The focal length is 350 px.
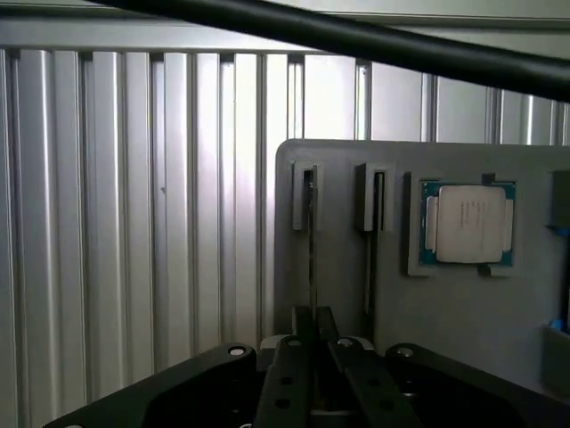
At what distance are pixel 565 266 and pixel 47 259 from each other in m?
0.306

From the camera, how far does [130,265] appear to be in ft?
0.674

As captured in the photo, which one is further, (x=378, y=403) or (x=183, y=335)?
(x=183, y=335)

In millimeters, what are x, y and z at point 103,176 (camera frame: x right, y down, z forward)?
(-105, -24, 202)

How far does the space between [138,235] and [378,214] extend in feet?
0.448

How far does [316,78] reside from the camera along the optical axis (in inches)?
8.06

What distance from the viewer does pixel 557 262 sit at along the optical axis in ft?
0.677

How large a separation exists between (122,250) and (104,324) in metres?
0.045

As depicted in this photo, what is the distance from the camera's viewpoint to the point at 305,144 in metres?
0.199

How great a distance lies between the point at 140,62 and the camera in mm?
201

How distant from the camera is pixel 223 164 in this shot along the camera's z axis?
206 mm

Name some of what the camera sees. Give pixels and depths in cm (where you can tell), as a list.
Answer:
- black cable (356,39)
- grey holder (445,312): 20.5 cm
- CPU (468,224): 18.9 cm
- ram (313,250): 19.9 cm

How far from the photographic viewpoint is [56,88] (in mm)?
199

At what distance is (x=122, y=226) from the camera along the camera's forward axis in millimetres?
205

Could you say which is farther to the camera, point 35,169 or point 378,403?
point 35,169

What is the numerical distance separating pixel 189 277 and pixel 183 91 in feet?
0.357

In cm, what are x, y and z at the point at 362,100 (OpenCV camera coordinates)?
(4.6, -7.0, 20.7)
